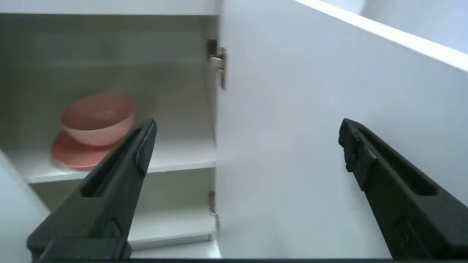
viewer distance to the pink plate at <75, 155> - 18.8 in
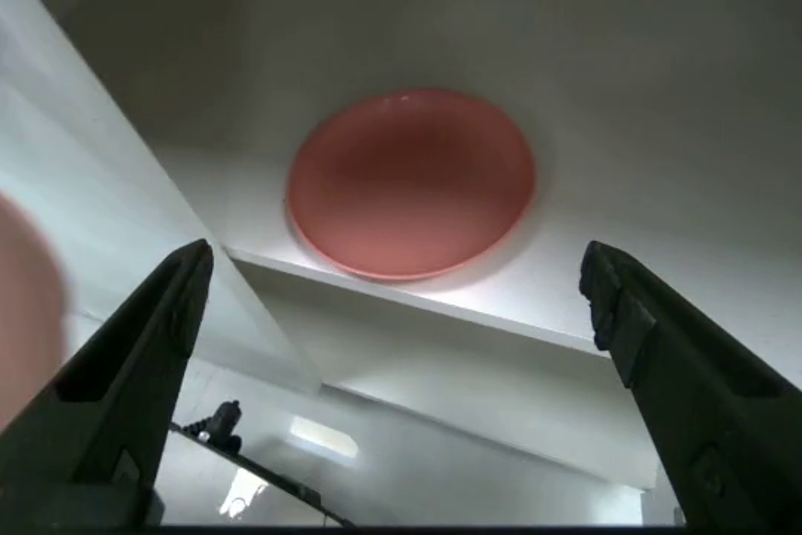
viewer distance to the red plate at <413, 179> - 12.4 in
